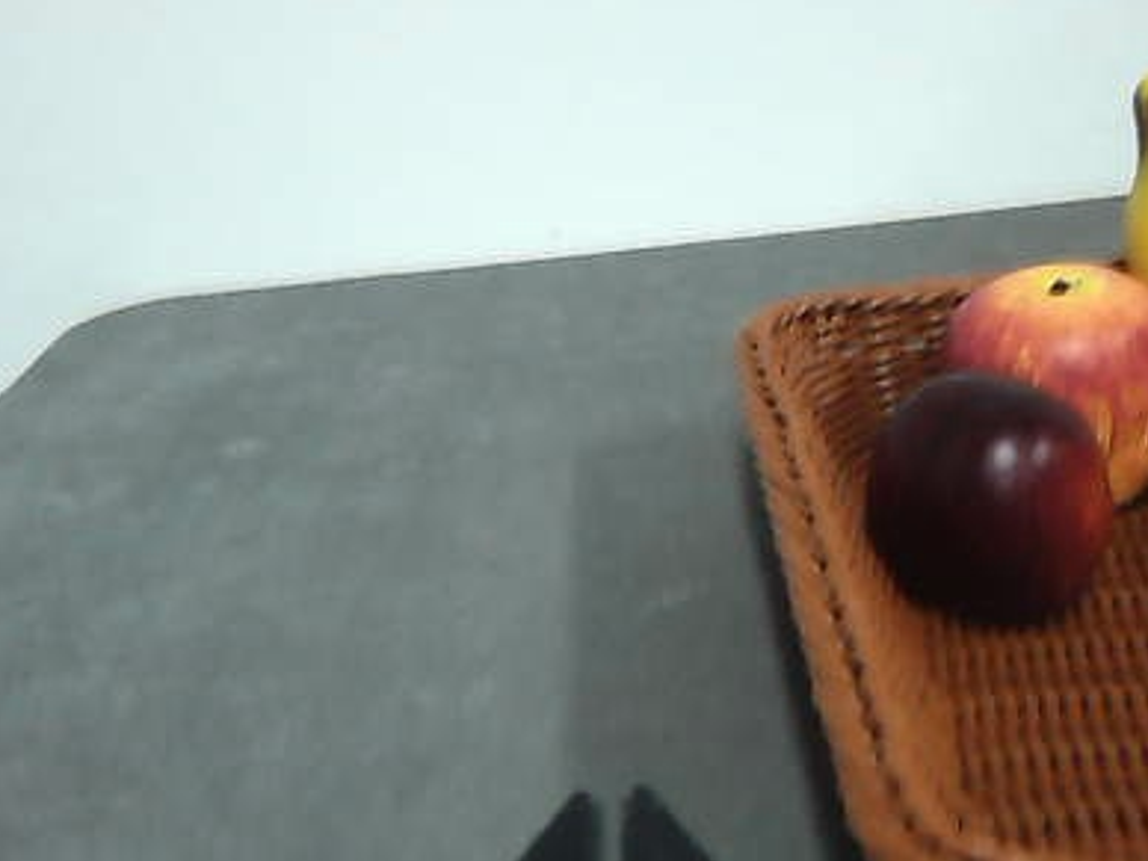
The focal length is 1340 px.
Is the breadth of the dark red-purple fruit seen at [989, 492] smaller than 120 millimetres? Yes
